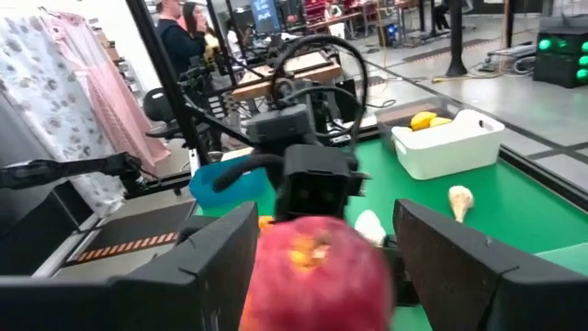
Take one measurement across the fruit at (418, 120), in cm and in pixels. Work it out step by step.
Actual size ~ 5.7 cm
Endpoints: (411, 122), (433, 118)
Size in the image = sqrt((433 - 411)**2 + (122 - 118)**2) = 22 px
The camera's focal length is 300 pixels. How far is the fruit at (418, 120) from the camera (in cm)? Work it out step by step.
Depth = focal length * actual size / size in the image = 300 * 5.7 / 22 = 77.7 cm
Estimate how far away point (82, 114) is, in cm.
289.8
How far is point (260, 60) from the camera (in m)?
3.24
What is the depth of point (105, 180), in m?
2.96
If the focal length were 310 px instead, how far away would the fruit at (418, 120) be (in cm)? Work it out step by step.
Depth = focal length * actual size / size in the image = 310 * 5.7 / 22 = 80.3 cm
